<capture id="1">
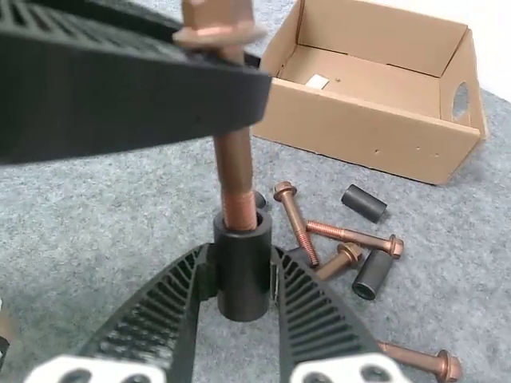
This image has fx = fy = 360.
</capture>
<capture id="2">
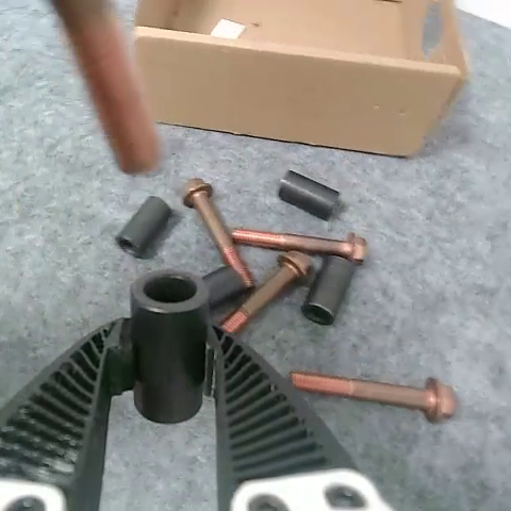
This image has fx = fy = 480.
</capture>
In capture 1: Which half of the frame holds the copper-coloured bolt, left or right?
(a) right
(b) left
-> (a) right
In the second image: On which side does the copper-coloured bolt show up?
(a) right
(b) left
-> (a) right
